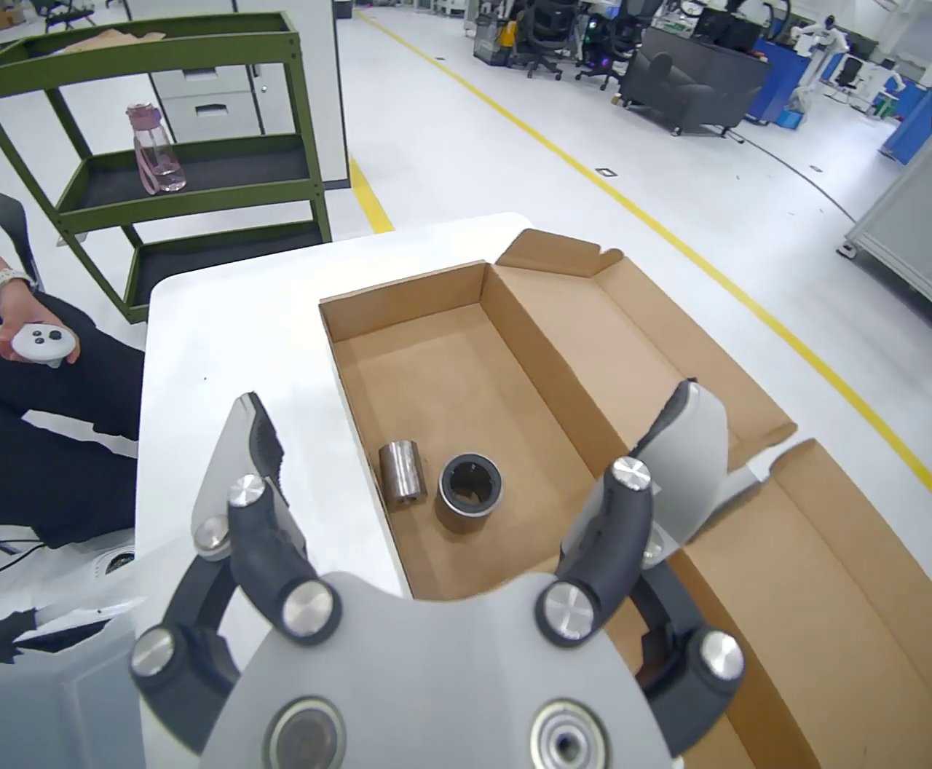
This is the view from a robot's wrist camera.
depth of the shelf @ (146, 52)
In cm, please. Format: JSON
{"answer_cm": 60}
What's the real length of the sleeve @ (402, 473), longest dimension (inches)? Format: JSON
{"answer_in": 2}
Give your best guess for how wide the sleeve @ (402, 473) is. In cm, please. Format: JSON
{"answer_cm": 4}
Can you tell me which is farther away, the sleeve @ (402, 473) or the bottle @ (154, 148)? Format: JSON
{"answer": "bottle"}
